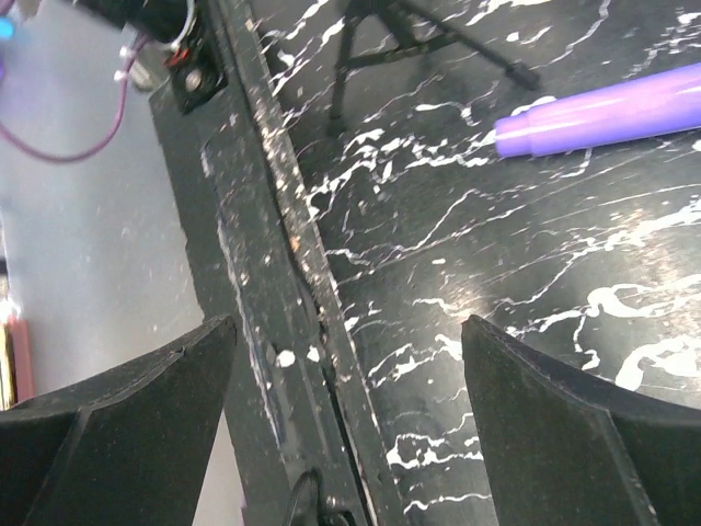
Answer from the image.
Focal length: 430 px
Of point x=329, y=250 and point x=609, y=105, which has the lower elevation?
Point x=329, y=250.

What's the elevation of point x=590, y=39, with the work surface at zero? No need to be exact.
About 0 in.

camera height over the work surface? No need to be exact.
About 12 in.

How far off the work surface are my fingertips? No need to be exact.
About 7 in.

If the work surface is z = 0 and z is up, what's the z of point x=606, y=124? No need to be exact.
About 1 in.

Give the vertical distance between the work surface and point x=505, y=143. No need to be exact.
About 1 in.

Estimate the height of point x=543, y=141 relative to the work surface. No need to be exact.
About 1 in.

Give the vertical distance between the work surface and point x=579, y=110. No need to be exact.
About 1 in.

